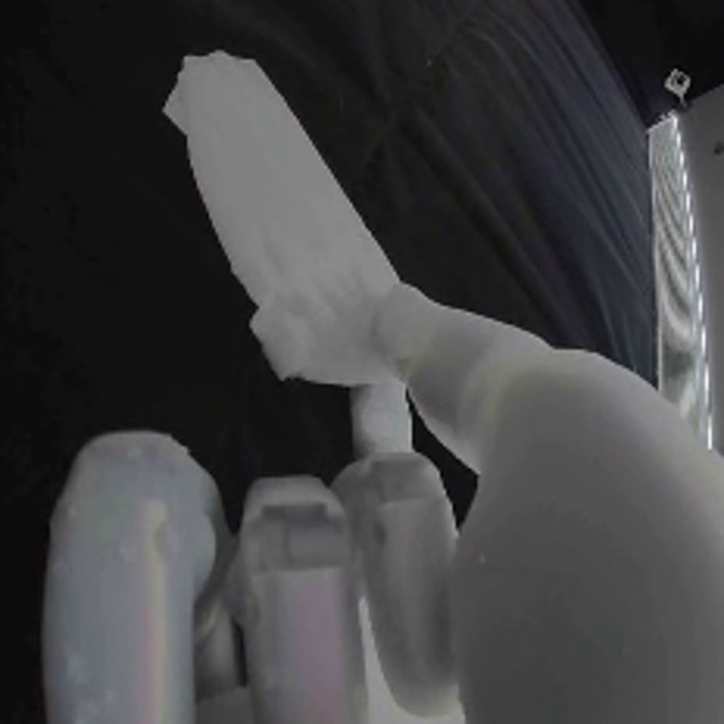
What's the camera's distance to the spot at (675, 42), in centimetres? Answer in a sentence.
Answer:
Seen from the camera, the spot at (675, 42) lies at a depth of 185.9 centimetres.
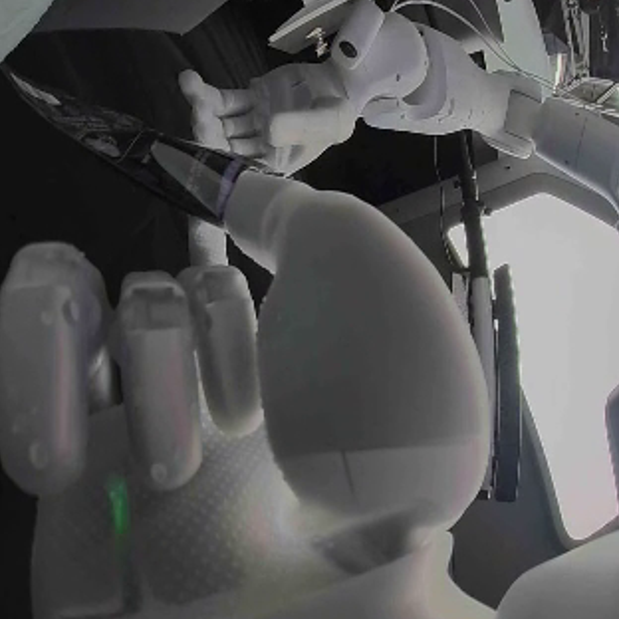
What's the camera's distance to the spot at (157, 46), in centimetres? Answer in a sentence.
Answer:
Seen from the camera, the spot at (157, 46) lies at a depth of 71.5 centimetres.
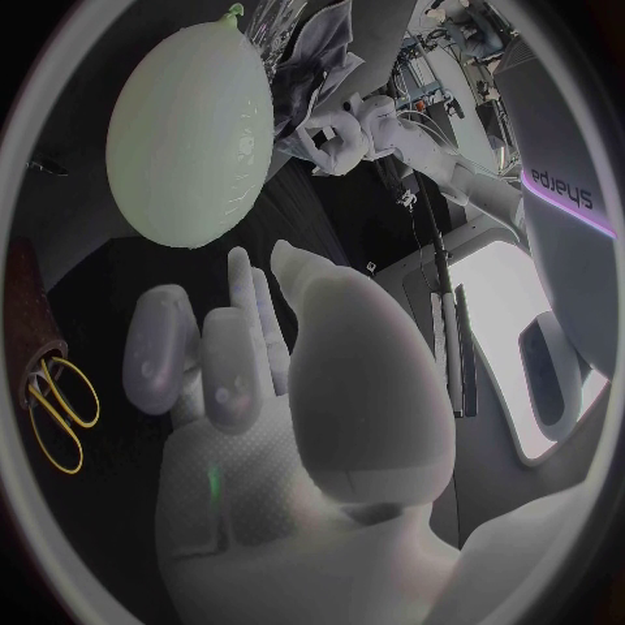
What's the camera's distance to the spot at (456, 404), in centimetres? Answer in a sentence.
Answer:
Seen from the camera, the spot at (456, 404) lies at a depth of 39.2 centimetres.
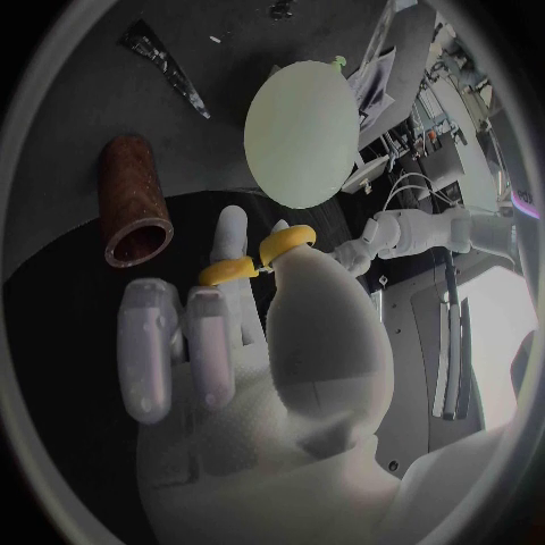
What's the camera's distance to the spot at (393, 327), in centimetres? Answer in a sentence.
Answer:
Seen from the camera, the spot at (393, 327) lies at a depth of 164.4 centimetres.
